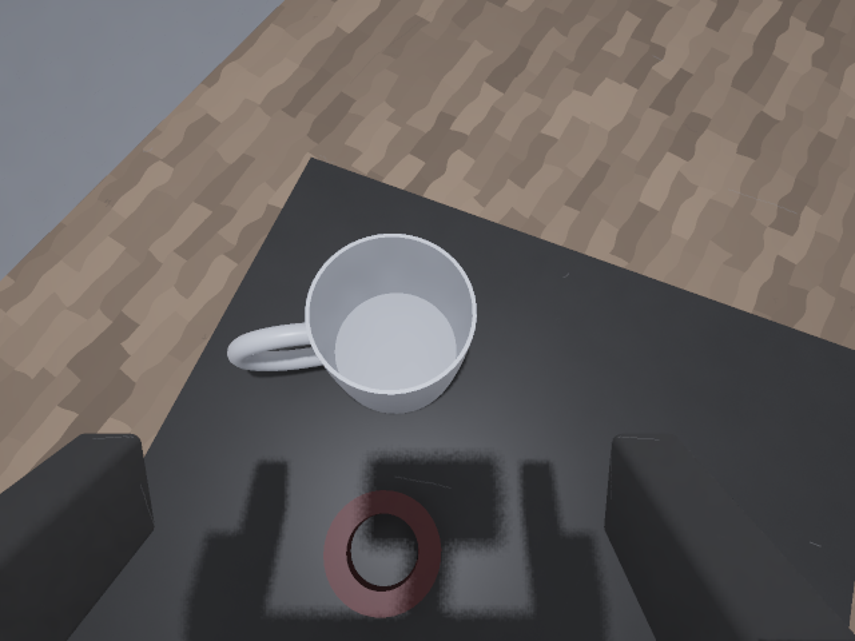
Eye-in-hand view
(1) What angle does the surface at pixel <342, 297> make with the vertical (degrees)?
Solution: 3
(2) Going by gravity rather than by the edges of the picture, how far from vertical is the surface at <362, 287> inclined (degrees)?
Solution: 4
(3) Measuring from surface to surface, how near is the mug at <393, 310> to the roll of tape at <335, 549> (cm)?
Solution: 3.7
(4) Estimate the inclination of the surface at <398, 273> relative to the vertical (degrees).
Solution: 3
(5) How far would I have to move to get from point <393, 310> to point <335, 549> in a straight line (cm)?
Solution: 12.1
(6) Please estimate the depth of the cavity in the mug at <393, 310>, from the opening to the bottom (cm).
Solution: 5.9
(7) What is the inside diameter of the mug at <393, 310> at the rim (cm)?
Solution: 6.9
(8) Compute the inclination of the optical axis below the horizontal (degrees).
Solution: 71
